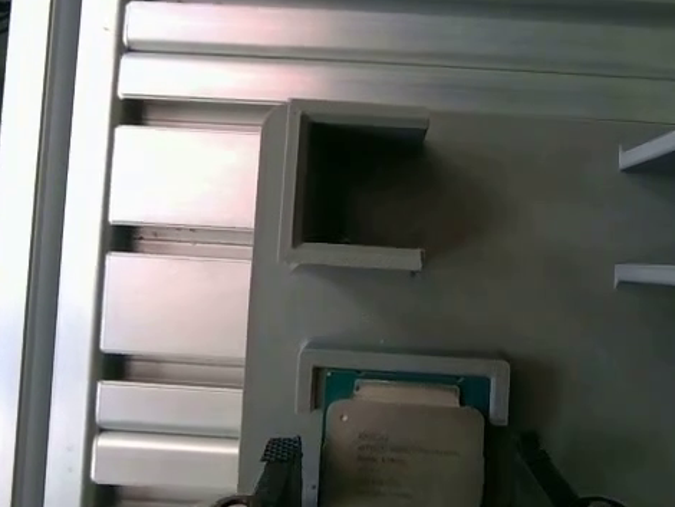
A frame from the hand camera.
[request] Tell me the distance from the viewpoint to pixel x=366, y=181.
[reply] around 170mm
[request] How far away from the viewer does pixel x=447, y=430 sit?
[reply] around 154mm
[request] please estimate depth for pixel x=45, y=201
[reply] around 185mm
